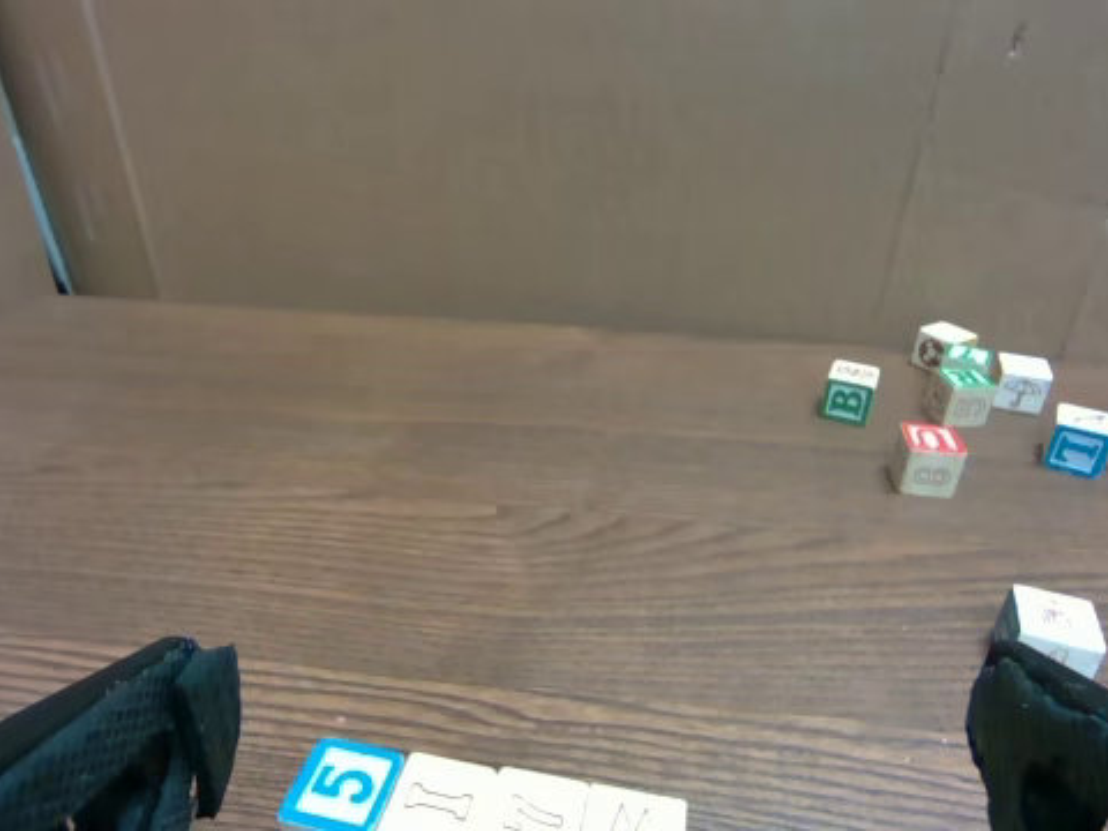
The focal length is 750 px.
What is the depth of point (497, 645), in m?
0.323
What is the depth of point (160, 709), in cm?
8.2
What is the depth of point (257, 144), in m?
0.597
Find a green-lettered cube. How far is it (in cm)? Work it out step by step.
Location: (850, 395)
Edge pixels: (843, 420), (857, 364)
Apparent size = √((857 - 843)² + (420 - 364)²) = 58 px
Physical size ≈ 3.8 cm
Distance = focal length · physical size / apparent size = 750 · 3.8 / 58 = 49.1 cm
